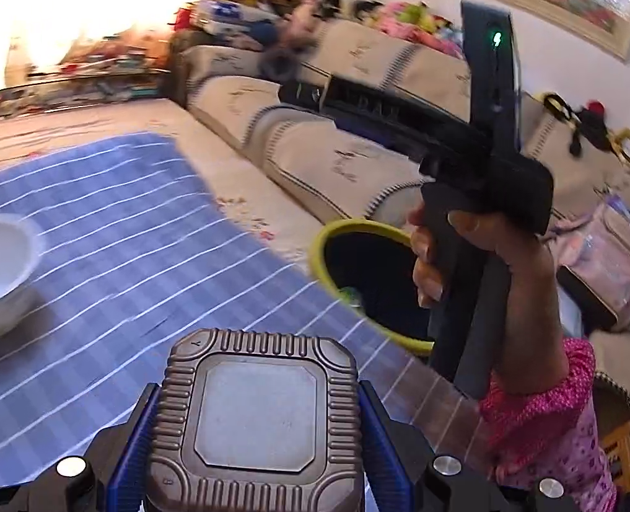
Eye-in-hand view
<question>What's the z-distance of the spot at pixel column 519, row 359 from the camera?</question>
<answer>0.201 m.</answer>
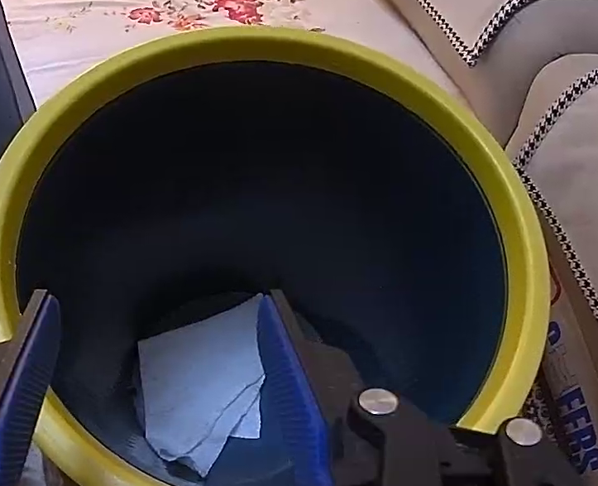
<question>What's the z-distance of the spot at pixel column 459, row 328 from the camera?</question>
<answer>0.240 m.</answer>
